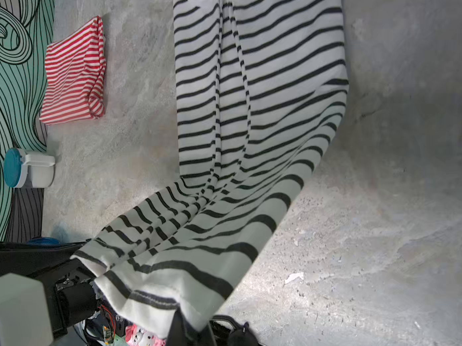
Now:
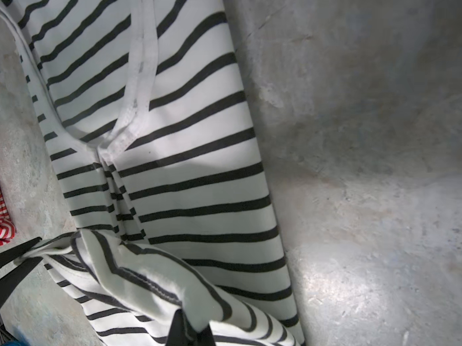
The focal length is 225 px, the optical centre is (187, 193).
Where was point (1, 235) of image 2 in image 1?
[95, 110]
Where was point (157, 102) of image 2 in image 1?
out of view
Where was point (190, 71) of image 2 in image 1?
out of view
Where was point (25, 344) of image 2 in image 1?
[60, 241]
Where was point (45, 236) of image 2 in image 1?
[137, 102]
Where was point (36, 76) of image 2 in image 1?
out of view
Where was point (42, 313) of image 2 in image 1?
[99, 190]
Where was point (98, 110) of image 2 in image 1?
out of view
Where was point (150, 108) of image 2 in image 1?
out of view
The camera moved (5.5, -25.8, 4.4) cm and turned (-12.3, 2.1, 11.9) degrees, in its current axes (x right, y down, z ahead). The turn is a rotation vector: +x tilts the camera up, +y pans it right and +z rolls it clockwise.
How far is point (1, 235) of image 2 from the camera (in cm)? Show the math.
Same point in image 1: (95, 110)
Lens distortion: small, but non-square pixels can throw off triangulation
Estimated depth ≈ 33.8 cm
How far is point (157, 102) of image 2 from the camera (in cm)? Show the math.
Same point in image 1: out of view, so can't triangulate
Estimated depth ≈ 15.4 cm
